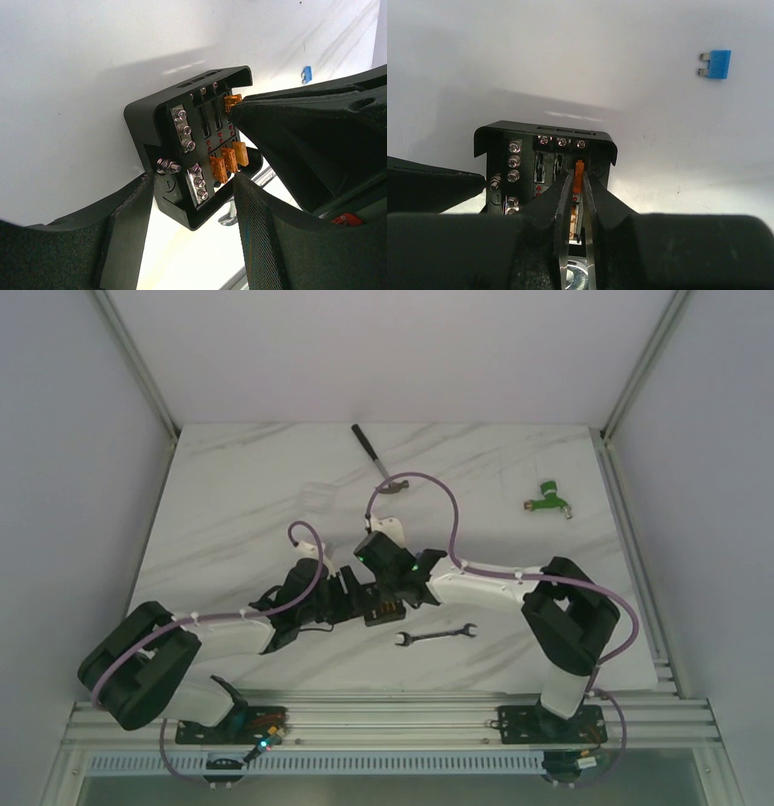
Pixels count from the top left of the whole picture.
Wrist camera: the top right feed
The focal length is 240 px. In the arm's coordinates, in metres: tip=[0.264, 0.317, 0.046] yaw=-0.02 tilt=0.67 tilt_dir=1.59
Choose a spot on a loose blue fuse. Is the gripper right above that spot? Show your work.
Loose blue fuse: pixel (716, 64)
Spot straight below the gripper: (573, 174)
Error right in the image ~ 0.096 m
Error up in the image ~ 0.069 m
Image right, in the arm's axes = (cos(yaw), sin(yaw)) = (cos(-0.02), sin(-0.02)) = (1.000, -0.020)
Image up, in the arm's axes = (-sin(yaw), cos(yaw)) = (0.020, 1.000)
Move = error right * image right + error up * image up = 0.096 * (1.000, -0.020) + 0.069 * (0.020, 1.000) = (0.097, 0.067) m
Goal = tip + move = (0.264, 0.317) + (0.097, 0.067) = (0.361, 0.384) m
Length of the move = sqrt(0.097**2 + 0.067**2) = 0.118 m
Lined up (within 0.02 m)? 0.118 >= 0.02, so no
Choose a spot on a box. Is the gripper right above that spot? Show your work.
Box: pixel (518, 158)
Spot straight below the gripper: (573, 174)
Error right in the image ~ -0.035 m
Error up in the image ~ 0.009 m
Image right, in the arm's axes = (cos(yaw), sin(yaw)) = (cos(-0.02), sin(-0.02)) = (1.000, -0.020)
Image up, in the arm's axes = (-sin(yaw), cos(yaw)) = (0.020, 1.000)
Move = error right * image right + error up * image up = -0.035 * (1.000, -0.020) + 0.009 * (0.020, 1.000) = (-0.035, 0.010) m
Goal = tip + move = (0.264, 0.317) + (-0.035, 0.010) = (0.229, 0.327) m
Length of the move = sqrt((-0.035)**2 + 0.010**2) = 0.036 m
Lined up (within 0.02 m)? 0.036 >= 0.02, so no
